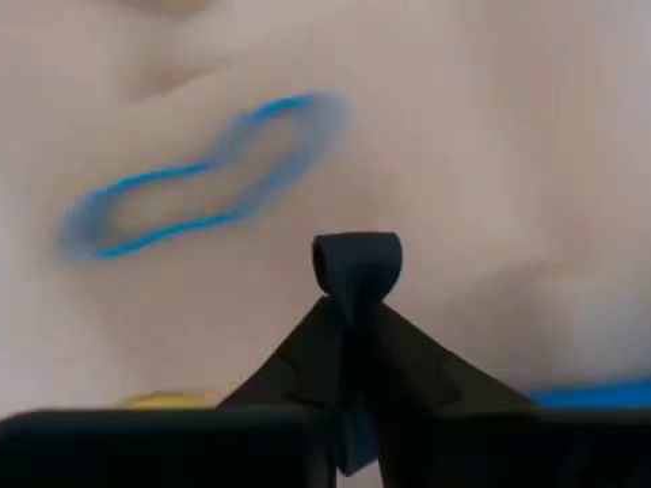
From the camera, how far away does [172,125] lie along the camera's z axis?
0.12 meters

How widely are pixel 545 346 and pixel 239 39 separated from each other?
0.16m

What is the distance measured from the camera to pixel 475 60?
0.456 feet

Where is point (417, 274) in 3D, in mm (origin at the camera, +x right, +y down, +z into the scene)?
(31, 10, 153)

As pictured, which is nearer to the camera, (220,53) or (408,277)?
(220,53)

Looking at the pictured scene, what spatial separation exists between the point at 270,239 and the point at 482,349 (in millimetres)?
92

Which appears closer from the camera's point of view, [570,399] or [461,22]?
[461,22]

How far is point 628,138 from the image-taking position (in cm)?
16.0

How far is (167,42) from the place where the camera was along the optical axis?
0.12 meters

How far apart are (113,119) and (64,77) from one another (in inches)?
0.61

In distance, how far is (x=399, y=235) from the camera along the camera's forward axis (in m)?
0.15

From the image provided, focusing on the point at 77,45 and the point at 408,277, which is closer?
the point at 77,45

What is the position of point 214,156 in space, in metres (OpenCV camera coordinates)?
(-0.032, -0.025, 0.128)

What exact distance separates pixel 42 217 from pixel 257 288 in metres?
0.07

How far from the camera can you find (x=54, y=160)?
11.8 centimetres

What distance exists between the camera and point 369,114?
135 millimetres

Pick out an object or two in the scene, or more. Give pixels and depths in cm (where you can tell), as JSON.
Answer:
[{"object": "blue rubber band", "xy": [205, 176]}, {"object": "black binder clip", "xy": [356, 258], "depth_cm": 10.1}]

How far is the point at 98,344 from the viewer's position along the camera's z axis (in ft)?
0.44
